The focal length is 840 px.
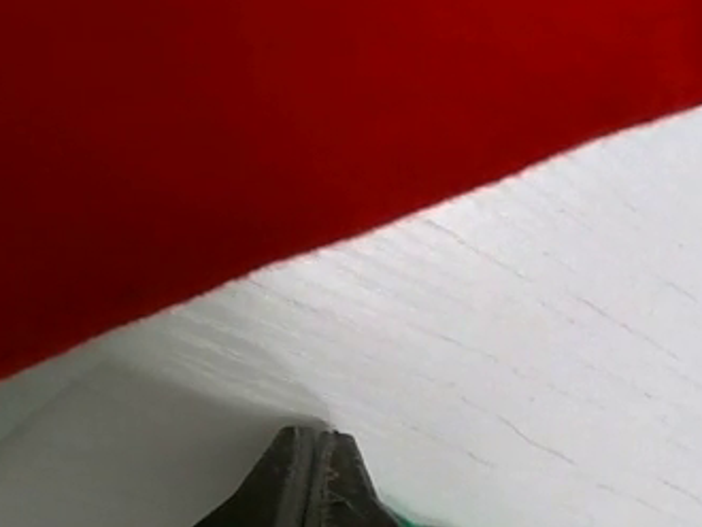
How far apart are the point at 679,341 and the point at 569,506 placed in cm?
4.1

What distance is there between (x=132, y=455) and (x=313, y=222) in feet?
0.165

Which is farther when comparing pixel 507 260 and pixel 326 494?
pixel 507 260

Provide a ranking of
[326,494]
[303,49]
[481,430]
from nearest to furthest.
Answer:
[326,494] → [303,49] → [481,430]

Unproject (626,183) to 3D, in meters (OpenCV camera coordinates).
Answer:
(0.050, -0.014, 0.156)

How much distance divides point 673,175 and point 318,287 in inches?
2.77

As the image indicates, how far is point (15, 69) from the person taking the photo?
0.405 ft

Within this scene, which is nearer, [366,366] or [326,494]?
[326,494]

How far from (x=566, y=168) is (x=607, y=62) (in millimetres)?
19

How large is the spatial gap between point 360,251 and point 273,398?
0.030 meters

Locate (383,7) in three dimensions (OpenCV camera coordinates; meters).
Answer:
(0.005, -0.040, 0.137)

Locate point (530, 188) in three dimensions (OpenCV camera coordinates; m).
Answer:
(0.032, -0.013, 0.150)

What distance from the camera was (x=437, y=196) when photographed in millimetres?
146

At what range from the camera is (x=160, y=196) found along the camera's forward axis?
13.3cm

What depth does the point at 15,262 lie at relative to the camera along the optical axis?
0.420 feet

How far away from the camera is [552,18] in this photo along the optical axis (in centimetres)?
14.5

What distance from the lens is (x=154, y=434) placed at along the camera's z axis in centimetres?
14.0

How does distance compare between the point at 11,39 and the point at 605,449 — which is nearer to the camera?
the point at 11,39

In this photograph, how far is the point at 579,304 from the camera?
6.25 inches

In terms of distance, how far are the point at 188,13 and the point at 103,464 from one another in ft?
0.242

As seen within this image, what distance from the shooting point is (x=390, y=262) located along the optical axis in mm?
146

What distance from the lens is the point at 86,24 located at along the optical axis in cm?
12.5

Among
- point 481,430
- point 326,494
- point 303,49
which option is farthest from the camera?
point 481,430
